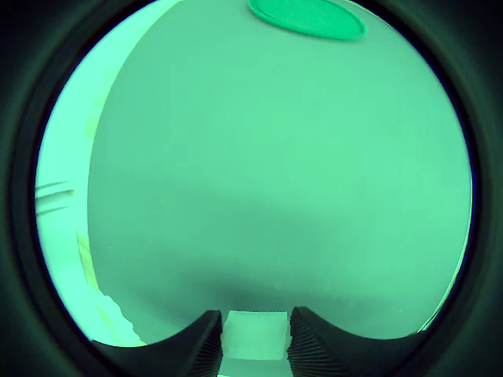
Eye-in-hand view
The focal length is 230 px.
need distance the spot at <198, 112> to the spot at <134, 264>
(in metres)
It's about 0.097 metres.
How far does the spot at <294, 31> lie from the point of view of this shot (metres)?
The camera is 0.083 metres from the spot at <294, 31>.
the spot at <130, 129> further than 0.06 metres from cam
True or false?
true
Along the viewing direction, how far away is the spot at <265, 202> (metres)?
Looks like 0.097 metres.
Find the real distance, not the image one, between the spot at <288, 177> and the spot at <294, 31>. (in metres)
0.086 metres or so.
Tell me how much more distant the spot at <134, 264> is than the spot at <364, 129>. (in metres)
Around 0.024 metres, I think.
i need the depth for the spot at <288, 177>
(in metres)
The depth is 0.094 metres.
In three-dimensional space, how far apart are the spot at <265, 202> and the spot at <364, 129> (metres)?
Estimated: 0.059 metres.
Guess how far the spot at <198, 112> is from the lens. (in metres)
Its depth is about 0.096 metres.
